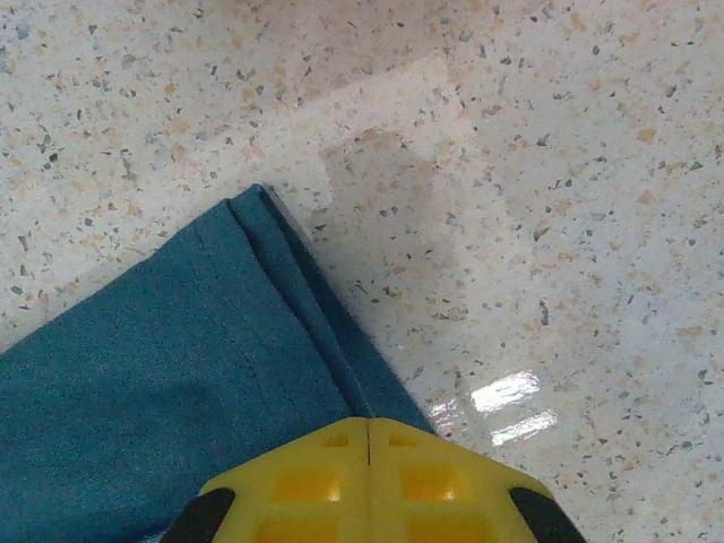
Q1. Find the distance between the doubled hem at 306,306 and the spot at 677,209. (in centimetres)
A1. 11.0 centimetres or so.

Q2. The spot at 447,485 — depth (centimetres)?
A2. That's 7.2 centimetres.

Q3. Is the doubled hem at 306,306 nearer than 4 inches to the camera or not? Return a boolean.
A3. False

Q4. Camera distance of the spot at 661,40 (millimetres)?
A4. 117 millimetres.

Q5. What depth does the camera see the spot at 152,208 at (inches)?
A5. It's about 5.1 inches away.

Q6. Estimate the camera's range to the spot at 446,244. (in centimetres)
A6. 13.0 centimetres or so.

